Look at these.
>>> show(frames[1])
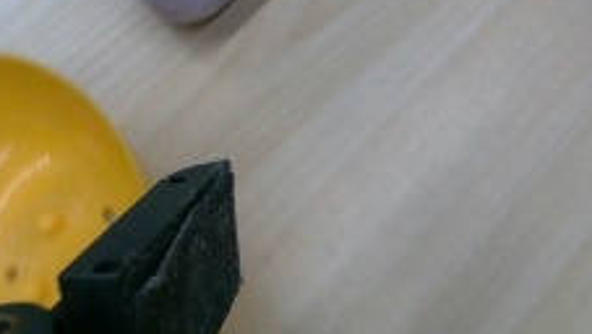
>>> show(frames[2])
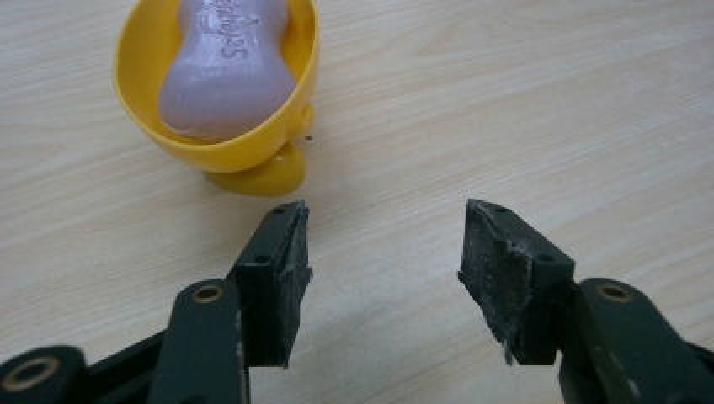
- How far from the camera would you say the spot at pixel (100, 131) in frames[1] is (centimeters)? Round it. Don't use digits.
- eighteen centimetres
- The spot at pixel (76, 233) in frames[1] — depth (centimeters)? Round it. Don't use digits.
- eighteen centimetres
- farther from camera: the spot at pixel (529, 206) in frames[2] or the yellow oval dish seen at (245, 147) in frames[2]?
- the spot at pixel (529, 206) in frames[2]
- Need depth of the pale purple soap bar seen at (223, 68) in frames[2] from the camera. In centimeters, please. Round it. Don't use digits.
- thirteen centimetres
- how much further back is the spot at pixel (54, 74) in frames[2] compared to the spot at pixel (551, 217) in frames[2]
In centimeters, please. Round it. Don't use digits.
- five centimetres
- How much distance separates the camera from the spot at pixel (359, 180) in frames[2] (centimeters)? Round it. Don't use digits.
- seventeen centimetres
